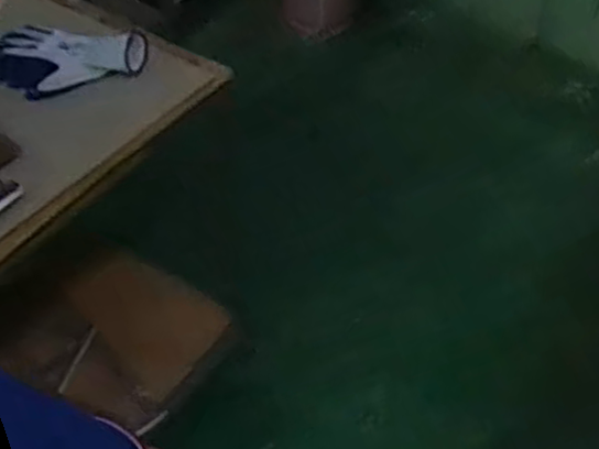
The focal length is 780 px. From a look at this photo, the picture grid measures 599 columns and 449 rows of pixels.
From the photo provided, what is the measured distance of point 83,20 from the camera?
126.8 cm

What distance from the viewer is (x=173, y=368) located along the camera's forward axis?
172.7cm

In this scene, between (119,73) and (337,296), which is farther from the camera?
(337,296)

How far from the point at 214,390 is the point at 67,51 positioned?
91.3 cm

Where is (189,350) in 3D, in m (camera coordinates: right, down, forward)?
(-0.245, 0.282, 1.746)

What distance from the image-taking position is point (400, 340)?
1935 millimetres

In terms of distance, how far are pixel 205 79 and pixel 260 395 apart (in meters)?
0.90

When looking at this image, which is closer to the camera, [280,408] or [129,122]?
[129,122]

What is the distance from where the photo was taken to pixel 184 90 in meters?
1.14

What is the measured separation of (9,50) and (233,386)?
3.143 ft

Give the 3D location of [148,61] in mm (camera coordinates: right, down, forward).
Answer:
(-216, -234, 1117)

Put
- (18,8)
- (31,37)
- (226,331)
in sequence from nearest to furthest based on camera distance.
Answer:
(31,37) < (18,8) < (226,331)

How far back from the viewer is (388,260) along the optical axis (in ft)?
6.62

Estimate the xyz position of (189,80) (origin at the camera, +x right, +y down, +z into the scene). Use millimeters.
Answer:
(-160, -210, 1143)

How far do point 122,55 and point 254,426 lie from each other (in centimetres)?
101.0

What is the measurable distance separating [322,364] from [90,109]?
0.96 metres

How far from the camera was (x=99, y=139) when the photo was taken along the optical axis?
1.15 m

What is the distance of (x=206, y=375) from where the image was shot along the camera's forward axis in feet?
5.73

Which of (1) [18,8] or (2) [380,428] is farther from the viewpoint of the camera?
(2) [380,428]

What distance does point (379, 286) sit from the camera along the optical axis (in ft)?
6.53

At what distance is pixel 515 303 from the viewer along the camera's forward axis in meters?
2.09

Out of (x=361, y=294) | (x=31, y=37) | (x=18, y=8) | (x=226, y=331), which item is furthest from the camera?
(x=361, y=294)

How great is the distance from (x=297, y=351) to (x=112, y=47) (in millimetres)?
980
